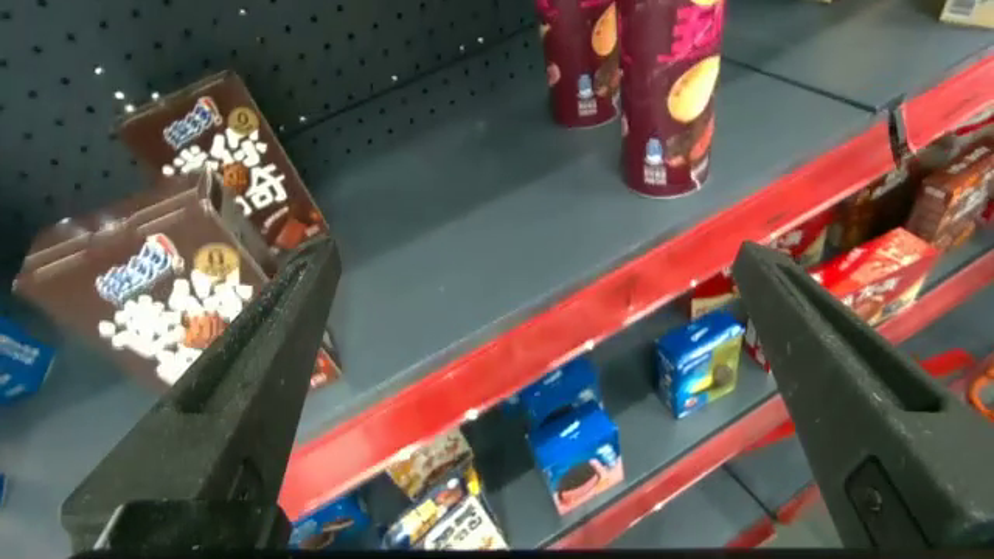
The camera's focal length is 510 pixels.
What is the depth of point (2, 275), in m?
0.450
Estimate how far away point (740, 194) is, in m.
0.378
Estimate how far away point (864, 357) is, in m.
0.089
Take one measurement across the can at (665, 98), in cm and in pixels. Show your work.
Real span ≈ 6.0 cm
Opposite edges: (622, 98), (713, 98)
Span in pixels = 713 − 622 = 91 px
